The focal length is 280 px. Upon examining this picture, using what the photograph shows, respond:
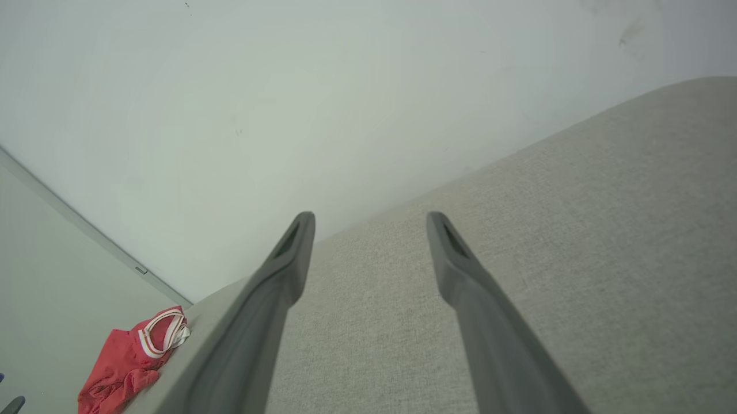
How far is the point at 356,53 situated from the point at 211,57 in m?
0.30

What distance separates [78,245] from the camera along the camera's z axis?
791 mm

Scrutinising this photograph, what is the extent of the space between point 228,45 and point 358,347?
59.5cm

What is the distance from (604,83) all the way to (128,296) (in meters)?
1.34

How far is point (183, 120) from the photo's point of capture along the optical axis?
2.092 ft

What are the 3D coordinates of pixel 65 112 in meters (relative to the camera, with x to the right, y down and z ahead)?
(-0.761, -0.228, 0.667)

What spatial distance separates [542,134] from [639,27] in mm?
222

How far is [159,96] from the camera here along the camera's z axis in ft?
2.02

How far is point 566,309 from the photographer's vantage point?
0.19m

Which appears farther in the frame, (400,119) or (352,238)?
(400,119)

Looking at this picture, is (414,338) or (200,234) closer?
(414,338)

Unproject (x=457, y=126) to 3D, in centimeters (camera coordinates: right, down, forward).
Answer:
(18.2, -15.7, 56.8)

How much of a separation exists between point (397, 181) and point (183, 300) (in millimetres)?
886

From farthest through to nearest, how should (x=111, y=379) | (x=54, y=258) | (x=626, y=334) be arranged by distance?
(x=54, y=258) → (x=111, y=379) → (x=626, y=334)

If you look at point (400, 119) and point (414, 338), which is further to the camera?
point (400, 119)

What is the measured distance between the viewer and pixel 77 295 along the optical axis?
0.74 m

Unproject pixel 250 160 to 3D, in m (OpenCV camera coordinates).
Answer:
(-0.279, -0.102, 0.668)

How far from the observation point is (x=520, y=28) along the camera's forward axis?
47.2 centimetres

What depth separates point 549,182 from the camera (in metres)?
0.30

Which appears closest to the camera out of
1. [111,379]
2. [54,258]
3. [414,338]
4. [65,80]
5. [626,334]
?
[626,334]

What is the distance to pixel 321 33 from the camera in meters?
0.52

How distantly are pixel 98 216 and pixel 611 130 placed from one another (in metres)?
1.23

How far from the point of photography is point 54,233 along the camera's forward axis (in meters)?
0.75
